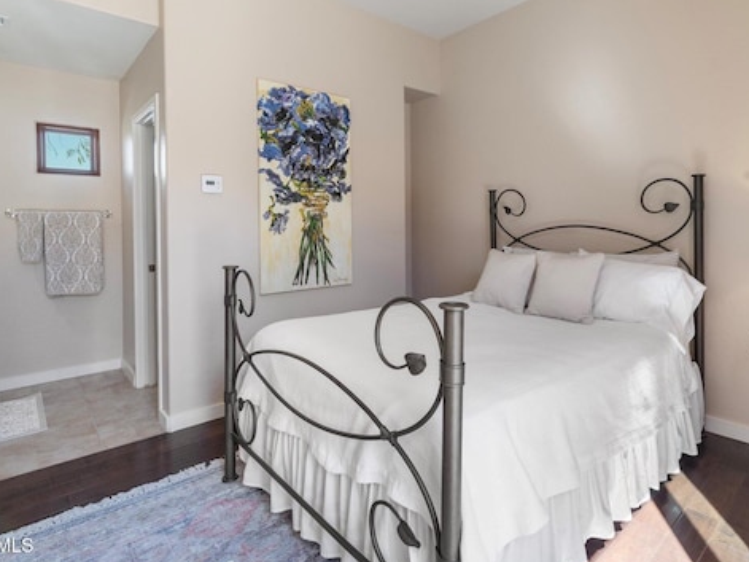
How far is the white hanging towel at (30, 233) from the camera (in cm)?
335.2
